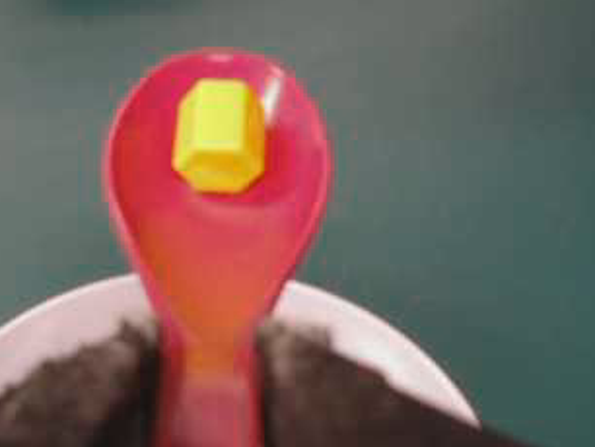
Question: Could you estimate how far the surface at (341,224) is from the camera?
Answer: That's 17.8 in.

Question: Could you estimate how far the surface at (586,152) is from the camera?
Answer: That's 18.9 in.

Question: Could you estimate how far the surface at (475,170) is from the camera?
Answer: That's 18.6 in.

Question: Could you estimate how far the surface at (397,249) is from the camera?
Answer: That's 17.5 in.

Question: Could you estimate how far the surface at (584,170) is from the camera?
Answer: That's 18.7 in.

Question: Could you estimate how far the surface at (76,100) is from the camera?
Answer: That's 19.5 in.

